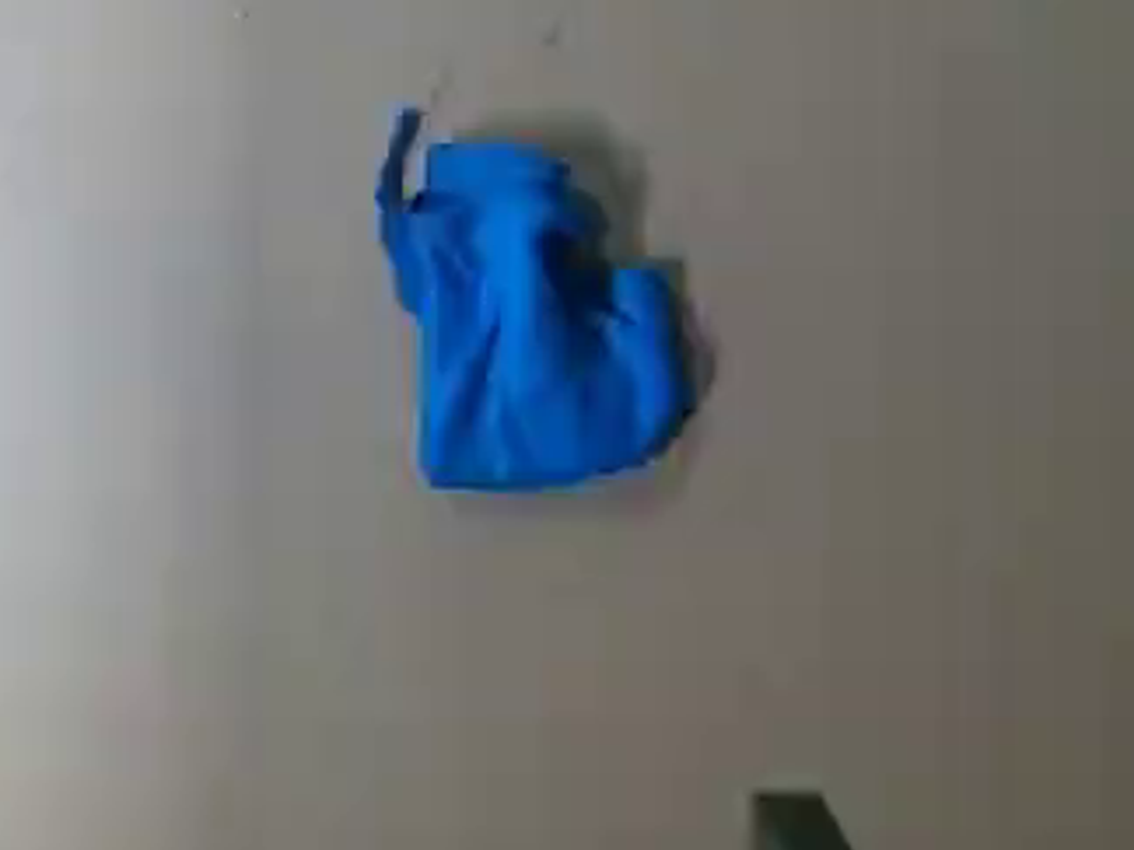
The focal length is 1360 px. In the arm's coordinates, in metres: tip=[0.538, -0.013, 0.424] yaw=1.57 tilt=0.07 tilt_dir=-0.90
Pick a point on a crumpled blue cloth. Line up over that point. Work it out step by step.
Crumpled blue cloth: at (530, 320)
Spot straight below the gripper: (468, 310)
Error right in the picture ≈ 0.025 m
Error up in the picture ≈ -0.002 m
Picture right, in the arm's axes = (cos(yaw), sin(yaw)) = (cos(1.57), sin(1.57)) = (0.001, 1.000)
Picture up, in the arm's axes = (-sin(yaw), cos(yaw)) = (-1.000, 0.001)
Move = error right * picture right + error up * picture up = 0.025 * (0.001, 1.000) + (-0.002) * (-1.000, 0.001) = (0.002, 0.025) m
New position = tip + move = (0.538, -0.013) + (0.002, 0.025) = (0.540, 0.012) m
Distance to move = sqrt(0.002^2 + 0.025^2) = 0.025 m
Lined up to begin with (within 0.02 m)? 0.025 >= 0.02, so no
